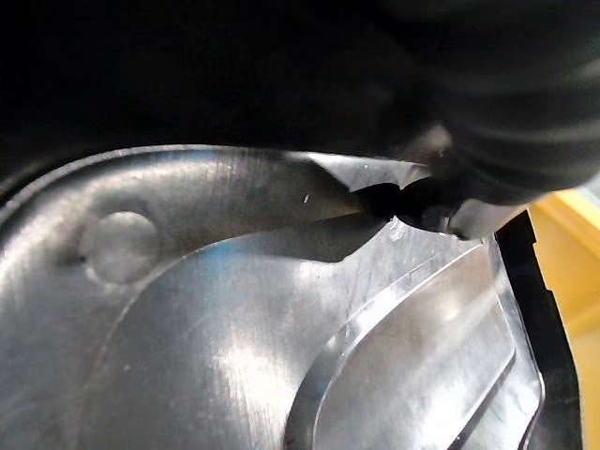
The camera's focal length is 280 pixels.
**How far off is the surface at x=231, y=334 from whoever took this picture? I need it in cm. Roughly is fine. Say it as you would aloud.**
Seven centimetres

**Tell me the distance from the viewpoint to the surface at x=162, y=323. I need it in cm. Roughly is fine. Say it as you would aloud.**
Seven centimetres

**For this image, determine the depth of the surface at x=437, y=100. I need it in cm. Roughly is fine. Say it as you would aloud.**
Six centimetres

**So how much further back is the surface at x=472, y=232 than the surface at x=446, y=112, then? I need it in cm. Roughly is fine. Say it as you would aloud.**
Three centimetres

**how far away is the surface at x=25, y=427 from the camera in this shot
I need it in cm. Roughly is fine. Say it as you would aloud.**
Five centimetres

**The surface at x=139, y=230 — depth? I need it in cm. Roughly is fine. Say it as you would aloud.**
Seven centimetres

